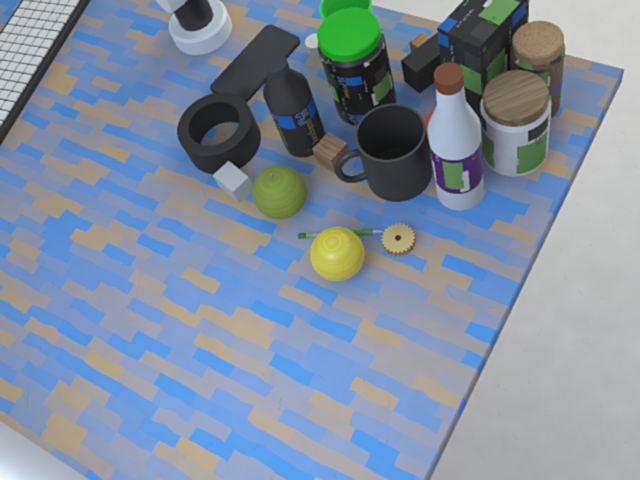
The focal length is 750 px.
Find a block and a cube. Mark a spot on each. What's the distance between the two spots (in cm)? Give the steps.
Block: at (233, 182), depth: about 102.6 cm
Cube: at (330, 151), depth: about 101.3 cm
Difference in the image plane: about 13.8 cm
Depth difference = 102.6 - 101.3 = 1.3 cm
Straight-line distance = sqrt(difference in the image plane^2 + depth difference^2) = sqrt(13.8^2 + 1.3^2) = 13.9 cm
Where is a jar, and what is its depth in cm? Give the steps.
Pixel: (355, 63)
Edges: (325, 74), (387, 55)
Size in the image = sqrt((387 - 325)^2 + (74 - 55)^2) = 65 px
True size: about 8.4 cm
Distance from the camera = focal length * true size / size in the image = 750 * 8.4 / 65 = 96.9 cm
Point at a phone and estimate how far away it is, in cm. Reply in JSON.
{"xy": [251, 60], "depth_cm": 116.0}
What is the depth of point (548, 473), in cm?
156.5
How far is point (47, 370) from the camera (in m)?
0.986
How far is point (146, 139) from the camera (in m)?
1.140
